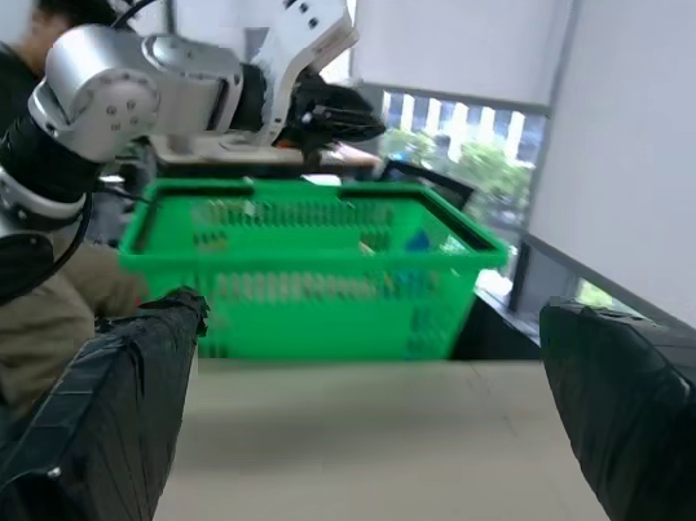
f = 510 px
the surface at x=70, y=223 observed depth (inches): 13.1
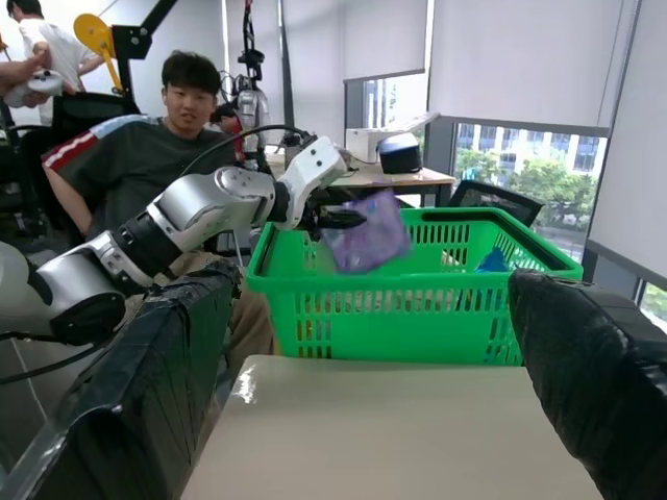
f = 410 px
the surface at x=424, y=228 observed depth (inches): 28.4
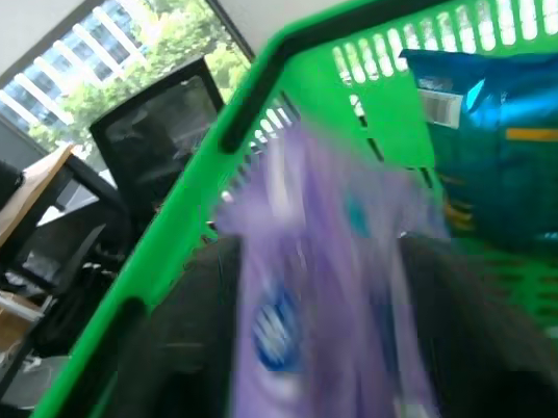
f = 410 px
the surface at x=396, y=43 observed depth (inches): 10.2
